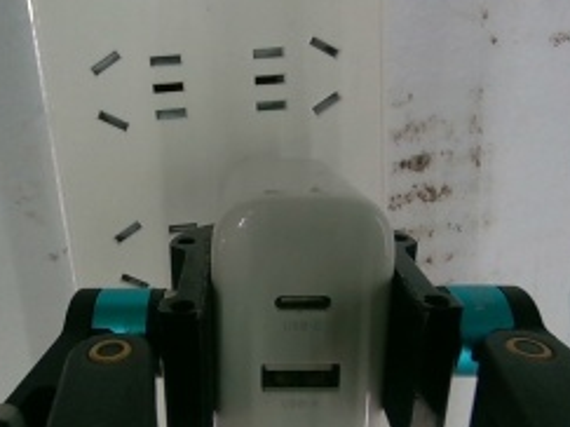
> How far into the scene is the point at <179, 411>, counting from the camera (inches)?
3.1 inches
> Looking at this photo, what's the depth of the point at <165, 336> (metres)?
0.075 metres
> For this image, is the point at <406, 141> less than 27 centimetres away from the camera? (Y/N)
Y
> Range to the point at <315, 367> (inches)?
3.4 inches
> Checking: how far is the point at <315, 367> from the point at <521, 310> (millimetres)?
35 millimetres
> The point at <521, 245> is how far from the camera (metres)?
0.187 metres
